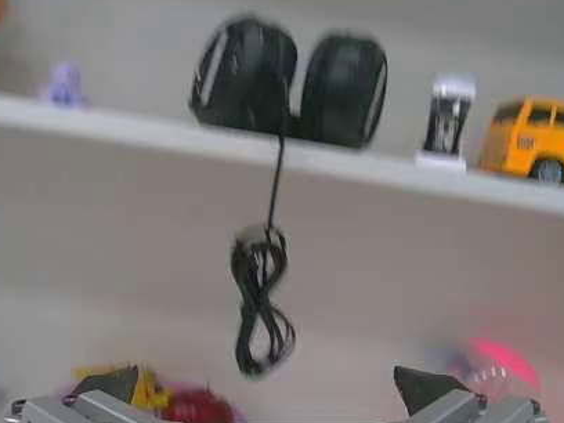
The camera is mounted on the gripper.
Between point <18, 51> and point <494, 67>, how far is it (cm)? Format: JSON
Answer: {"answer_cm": 54}
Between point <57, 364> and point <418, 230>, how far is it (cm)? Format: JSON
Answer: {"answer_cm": 47}
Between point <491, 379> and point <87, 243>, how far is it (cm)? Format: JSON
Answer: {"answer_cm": 48}
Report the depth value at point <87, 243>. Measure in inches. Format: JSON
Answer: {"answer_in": 25}
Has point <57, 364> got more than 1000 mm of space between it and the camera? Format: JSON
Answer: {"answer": false}
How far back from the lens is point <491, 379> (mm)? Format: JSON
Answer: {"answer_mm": 595}
